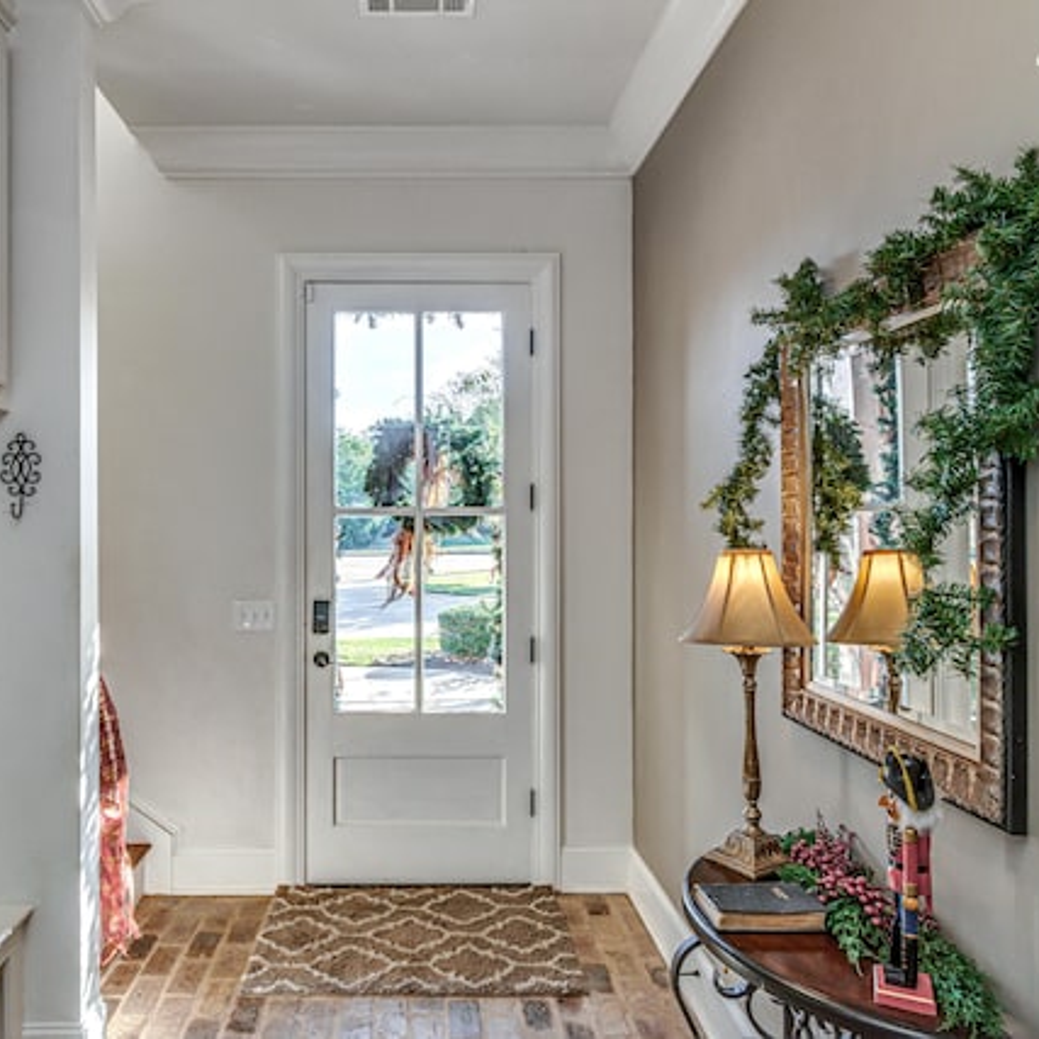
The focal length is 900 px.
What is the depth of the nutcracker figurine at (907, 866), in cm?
120.3
